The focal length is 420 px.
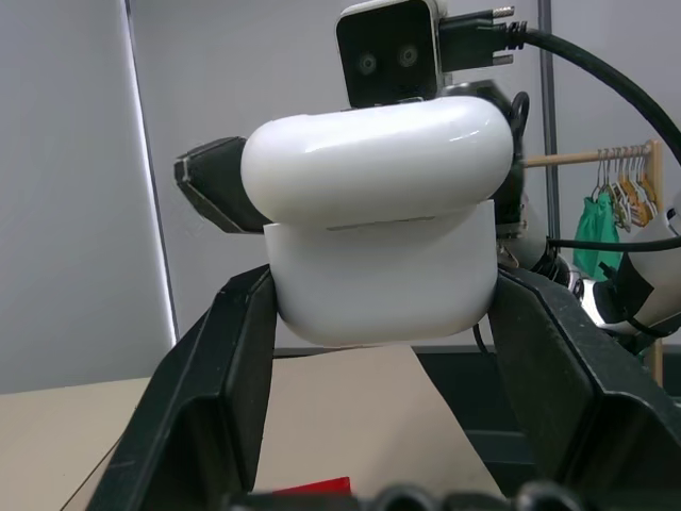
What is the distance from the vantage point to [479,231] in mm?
88

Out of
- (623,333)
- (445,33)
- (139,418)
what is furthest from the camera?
(623,333)

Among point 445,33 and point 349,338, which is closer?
point 349,338

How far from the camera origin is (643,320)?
31.6 centimetres

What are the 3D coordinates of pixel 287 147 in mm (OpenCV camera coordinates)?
(-9, -19, 73)

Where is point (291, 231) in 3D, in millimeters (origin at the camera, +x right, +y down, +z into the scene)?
(-10, -5, 88)

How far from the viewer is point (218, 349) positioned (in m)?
0.066

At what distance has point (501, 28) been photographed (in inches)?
6.68

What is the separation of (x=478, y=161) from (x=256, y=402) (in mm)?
57

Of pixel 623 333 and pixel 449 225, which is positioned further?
pixel 623 333

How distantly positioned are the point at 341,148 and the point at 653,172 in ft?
3.113

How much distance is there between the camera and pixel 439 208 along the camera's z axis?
78mm

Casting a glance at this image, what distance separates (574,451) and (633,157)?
96.8 centimetres

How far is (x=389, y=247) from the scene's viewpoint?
0.089 meters

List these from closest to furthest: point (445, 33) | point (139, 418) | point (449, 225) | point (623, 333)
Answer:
1. point (139, 418)
2. point (449, 225)
3. point (445, 33)
4. point (623, 333)

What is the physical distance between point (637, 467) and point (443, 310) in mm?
41

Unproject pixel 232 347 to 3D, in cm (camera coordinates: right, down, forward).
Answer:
(-1.7, 1.4, 6.6)

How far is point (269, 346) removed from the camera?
9.1 cm

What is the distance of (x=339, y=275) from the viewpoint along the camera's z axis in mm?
91

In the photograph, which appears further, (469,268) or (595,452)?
(469,268)

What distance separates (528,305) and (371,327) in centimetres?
3.2

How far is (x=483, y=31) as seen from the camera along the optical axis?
0.170 metres
